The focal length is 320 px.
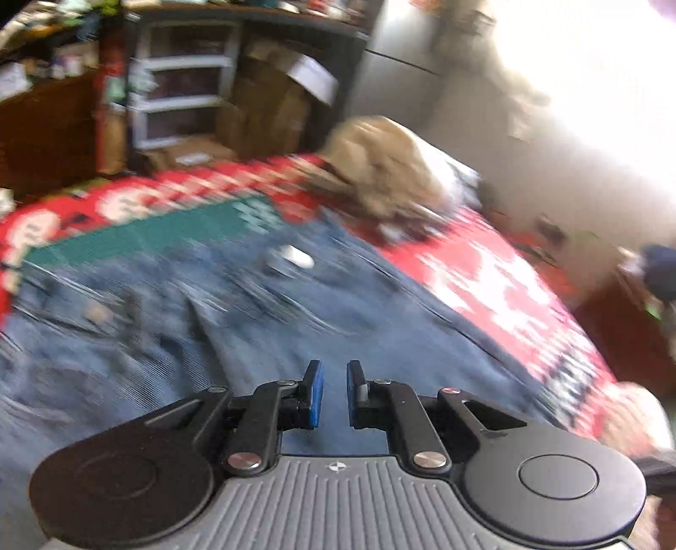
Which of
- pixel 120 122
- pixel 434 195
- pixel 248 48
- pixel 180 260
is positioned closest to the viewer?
pixel 180 260

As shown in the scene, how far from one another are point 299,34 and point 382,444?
1542 millimetres

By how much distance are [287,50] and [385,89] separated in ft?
1.63

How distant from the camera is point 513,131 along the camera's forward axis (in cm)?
108.1

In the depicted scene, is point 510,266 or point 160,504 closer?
point 160,504

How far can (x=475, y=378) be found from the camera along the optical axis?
0.826ft

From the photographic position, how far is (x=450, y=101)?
1.34m

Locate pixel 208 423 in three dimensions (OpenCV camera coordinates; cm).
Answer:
(-3.4, 3.3, 7.2)

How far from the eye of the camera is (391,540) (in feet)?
0.12

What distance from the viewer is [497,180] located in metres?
1.31

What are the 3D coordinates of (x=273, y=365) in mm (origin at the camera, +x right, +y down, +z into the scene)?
(-44, 48, 209)

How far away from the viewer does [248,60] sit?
1127 millimetres

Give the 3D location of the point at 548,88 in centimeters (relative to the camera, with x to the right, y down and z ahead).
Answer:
(88.7, -87.0, 88.3)

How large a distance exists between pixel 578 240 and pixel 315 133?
1331 mm

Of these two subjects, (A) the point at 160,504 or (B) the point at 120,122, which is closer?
(A) the point at 160,504

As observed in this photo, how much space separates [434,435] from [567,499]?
3.8 cm

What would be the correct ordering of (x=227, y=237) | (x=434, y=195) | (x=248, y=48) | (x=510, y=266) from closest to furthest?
(x=227, y=237)
(x=434, y=195)
(x=510, y=266)
(x=248, y=48)

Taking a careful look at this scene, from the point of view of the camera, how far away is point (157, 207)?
297 millimetres

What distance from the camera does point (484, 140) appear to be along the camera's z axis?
1282mm

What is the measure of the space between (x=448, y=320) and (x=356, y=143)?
240mm

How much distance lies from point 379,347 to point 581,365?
30.9 centimetres

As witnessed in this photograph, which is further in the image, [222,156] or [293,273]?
[222,156]

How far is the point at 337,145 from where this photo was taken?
369mm
